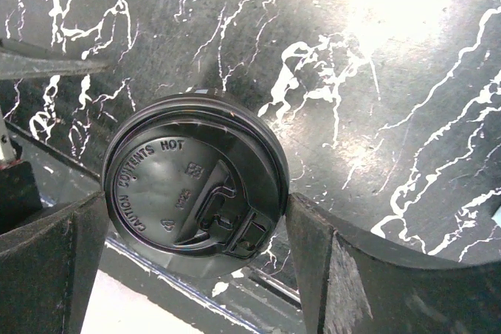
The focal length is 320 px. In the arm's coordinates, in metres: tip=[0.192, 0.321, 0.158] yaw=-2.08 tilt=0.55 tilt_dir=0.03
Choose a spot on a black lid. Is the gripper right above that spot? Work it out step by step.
Black lid: at (196, 175)
Going straight down, the gripper lands at: (196, 198)
Error right in the picture ≈ 0.002 m
Error up in the picture ≈ 0.016 m
Picture right, in the arm's axes = (cos(yaw), sin(yaw)) = (cos(-2.08), sin(-2.08)) = (-0.487, -0.873)
Picture up, in the arm's axes = (-sin(yaw), cos(yaw)) = (0.873, -0.487)
Move = error right × picture right + error up × picture up = 0.002 × (-0.487, -0.873) + 0.016 × (0.873, -0.487) = (0.013, -0.010) m
Goal = tip + move = (0.192, 0.321) + (0.013, -0.010) = (0.205, 0.311) m
Length of the move = √(0.013² + (-0.010)²) = 0.016 m
Lined up (within 0.02 m)? 0.016 < 0.02, so yes
